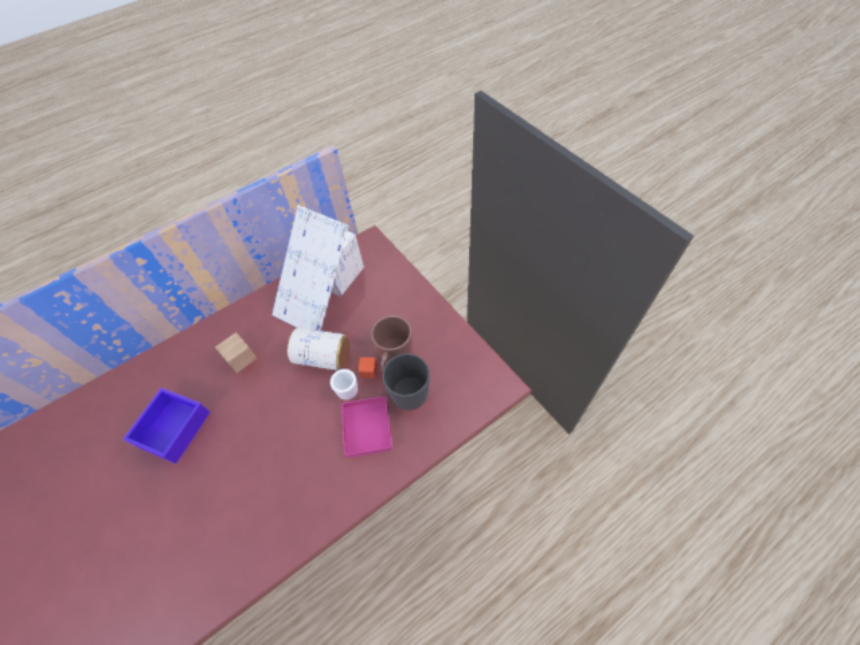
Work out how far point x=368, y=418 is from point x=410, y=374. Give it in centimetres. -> 12.0
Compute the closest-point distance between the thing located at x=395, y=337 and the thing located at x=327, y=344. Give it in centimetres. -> 5.6
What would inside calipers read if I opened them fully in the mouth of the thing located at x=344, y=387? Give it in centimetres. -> 4.0
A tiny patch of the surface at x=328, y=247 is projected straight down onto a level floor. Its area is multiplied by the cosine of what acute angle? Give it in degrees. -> 45
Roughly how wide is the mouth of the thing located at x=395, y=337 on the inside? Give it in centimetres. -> 7.4
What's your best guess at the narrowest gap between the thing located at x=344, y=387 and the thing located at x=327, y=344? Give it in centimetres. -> 1.0
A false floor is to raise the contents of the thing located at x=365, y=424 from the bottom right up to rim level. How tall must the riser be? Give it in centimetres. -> 1.8
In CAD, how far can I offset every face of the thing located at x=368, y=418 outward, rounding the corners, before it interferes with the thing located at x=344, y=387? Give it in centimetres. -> 1.2
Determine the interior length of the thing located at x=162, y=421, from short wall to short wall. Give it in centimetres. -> 10.1
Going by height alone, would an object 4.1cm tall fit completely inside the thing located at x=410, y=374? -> Yes.
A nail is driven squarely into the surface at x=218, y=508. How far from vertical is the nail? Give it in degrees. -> 0
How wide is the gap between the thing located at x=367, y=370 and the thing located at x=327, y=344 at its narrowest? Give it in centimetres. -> 3.4
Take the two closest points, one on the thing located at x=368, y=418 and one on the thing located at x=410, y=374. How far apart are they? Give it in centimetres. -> 1.1
